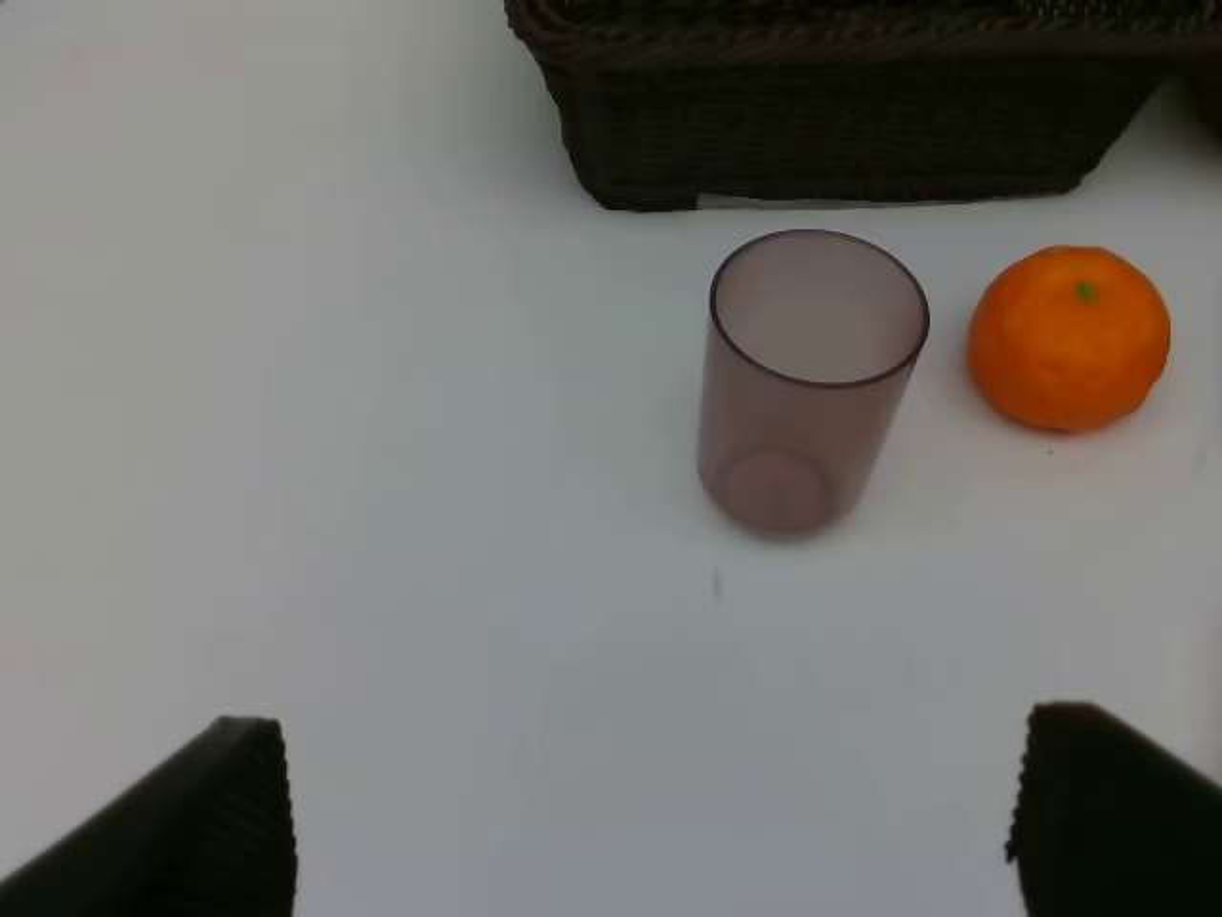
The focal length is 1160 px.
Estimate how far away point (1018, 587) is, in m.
0.42
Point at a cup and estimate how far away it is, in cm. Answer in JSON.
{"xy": [802, 383], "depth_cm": 35.3}
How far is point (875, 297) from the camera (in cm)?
38.3
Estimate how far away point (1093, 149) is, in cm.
50.1
